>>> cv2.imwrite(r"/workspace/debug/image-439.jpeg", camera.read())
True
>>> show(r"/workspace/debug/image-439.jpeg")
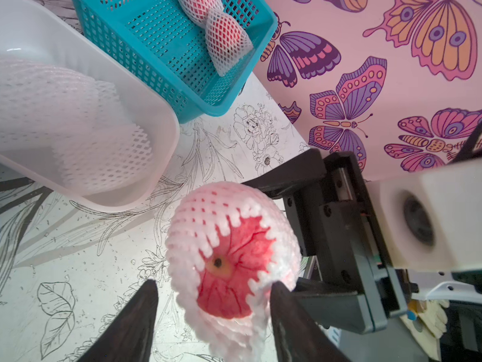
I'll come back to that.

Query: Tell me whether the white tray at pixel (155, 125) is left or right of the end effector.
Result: left
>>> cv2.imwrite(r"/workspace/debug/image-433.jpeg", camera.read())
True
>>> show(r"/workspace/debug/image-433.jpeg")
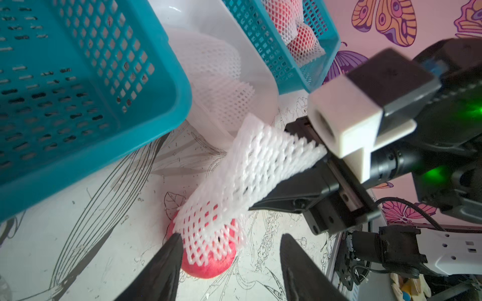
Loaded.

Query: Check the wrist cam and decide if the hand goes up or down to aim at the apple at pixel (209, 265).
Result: down
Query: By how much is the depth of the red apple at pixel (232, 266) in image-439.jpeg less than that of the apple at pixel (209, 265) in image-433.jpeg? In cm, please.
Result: 5.7
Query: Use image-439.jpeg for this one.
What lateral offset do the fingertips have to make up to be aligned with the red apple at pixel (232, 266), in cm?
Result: 0.8 to the right
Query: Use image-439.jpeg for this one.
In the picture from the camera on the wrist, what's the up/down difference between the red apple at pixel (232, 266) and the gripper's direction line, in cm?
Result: 0.9 up
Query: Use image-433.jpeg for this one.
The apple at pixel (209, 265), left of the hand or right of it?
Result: left
